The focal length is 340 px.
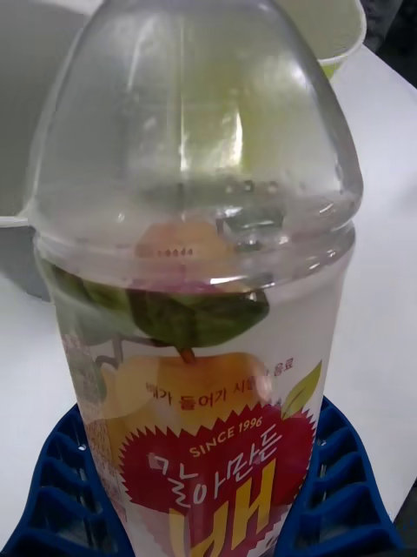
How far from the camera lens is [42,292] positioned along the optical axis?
0.393 metres

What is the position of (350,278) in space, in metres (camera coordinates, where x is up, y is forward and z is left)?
(0.003, 0.509, -0.214)

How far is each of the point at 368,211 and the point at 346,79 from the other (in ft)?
1.039

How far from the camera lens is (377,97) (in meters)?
0.686

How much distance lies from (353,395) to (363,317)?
0.113 meters

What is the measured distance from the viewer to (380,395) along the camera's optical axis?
0.450 meters

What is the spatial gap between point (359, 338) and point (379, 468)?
0.526 ft

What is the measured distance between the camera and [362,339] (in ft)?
1.557

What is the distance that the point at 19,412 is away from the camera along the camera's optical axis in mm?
354

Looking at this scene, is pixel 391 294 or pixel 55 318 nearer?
pixel 55 318

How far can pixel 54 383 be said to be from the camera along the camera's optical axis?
1.219 ft

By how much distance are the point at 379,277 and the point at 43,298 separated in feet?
1.549

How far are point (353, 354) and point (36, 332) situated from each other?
403mm

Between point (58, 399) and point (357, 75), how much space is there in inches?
31.44

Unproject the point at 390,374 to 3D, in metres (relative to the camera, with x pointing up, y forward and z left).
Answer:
(-0.129, 0.464, -0.251)

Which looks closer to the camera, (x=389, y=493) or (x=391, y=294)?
(x=389, y=493)

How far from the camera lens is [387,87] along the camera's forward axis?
704mm

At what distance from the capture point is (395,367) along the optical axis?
0.470 meters

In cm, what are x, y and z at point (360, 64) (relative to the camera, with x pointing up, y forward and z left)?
(45.5, 71.5, -32.3)

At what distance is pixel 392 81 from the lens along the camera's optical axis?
0.716 metres
